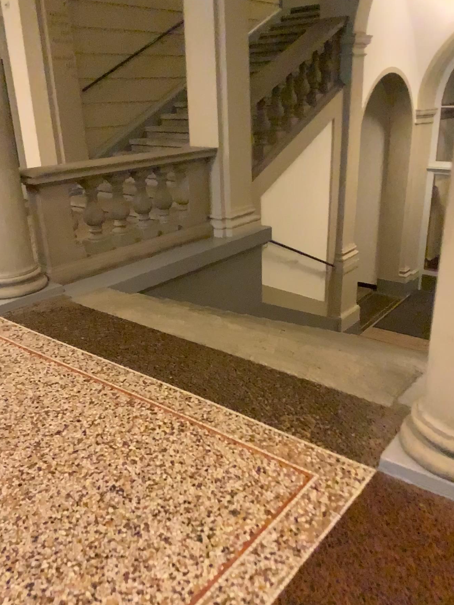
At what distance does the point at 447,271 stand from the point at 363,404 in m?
0.89

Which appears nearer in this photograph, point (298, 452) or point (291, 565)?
point (291, 565)

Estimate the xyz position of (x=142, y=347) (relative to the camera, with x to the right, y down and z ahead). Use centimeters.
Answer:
(-50, 27, 320)

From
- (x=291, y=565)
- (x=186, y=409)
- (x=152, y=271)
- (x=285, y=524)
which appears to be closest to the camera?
(x=291, y=565)

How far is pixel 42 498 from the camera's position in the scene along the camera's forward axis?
2.03 metres

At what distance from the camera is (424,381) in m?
2.04

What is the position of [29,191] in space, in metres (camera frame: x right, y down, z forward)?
(-1.44, -0.81, 3.97)

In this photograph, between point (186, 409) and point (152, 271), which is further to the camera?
point (152, 271)

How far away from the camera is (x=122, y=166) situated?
448cm

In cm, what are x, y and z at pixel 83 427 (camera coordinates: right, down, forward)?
(-65, 56, 245)

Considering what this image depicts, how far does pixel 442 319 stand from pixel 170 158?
11.2 ft

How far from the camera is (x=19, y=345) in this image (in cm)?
327

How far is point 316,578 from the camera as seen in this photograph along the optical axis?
1.66m

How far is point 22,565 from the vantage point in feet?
5.72

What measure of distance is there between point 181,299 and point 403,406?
2.40m

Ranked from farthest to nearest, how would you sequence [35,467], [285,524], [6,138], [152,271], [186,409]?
[152,271]
[6,138]
[186,409]
[35,467]
[285,524]

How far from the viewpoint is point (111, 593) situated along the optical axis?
5.37ft

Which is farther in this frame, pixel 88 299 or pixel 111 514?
pixel 88 299

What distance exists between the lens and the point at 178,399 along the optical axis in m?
2.65

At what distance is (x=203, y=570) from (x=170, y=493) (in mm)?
378

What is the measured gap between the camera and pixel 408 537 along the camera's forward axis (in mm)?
1804

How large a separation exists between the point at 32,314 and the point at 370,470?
2.55 meters

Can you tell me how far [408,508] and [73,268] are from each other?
3.22m
